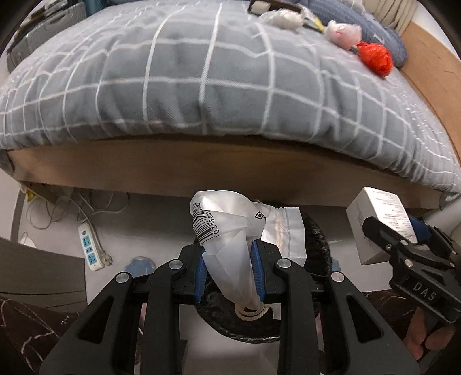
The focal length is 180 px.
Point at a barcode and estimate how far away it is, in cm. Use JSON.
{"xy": [205, 228], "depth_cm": 9.7}
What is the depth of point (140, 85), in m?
0.107
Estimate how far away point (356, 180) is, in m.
0.247
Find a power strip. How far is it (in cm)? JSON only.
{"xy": [92, 250], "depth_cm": 44.3}
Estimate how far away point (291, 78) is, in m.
0.113
